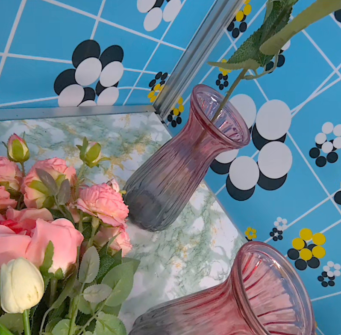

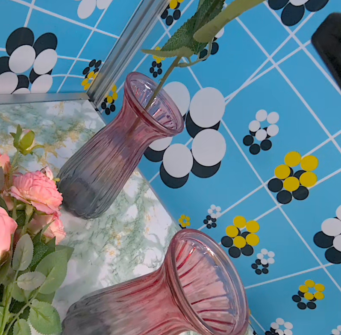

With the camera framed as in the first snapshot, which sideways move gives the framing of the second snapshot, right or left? right
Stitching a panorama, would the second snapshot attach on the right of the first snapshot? yes
